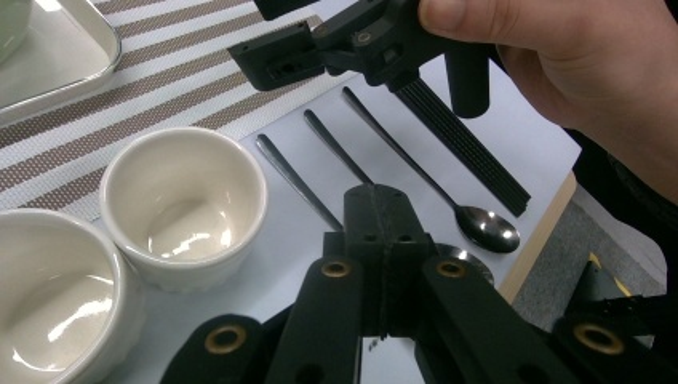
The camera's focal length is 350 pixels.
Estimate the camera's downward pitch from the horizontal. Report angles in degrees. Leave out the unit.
57
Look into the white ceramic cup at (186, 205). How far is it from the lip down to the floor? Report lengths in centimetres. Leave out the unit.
6.3
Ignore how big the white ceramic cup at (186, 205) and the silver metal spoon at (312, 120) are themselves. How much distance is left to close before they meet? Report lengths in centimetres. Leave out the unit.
9.0
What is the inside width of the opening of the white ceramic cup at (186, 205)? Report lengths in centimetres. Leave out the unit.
5.7
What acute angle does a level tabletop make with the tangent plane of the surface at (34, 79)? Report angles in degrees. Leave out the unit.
1
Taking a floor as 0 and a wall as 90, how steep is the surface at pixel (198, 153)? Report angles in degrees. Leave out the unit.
81
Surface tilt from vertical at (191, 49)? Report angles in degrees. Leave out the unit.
90
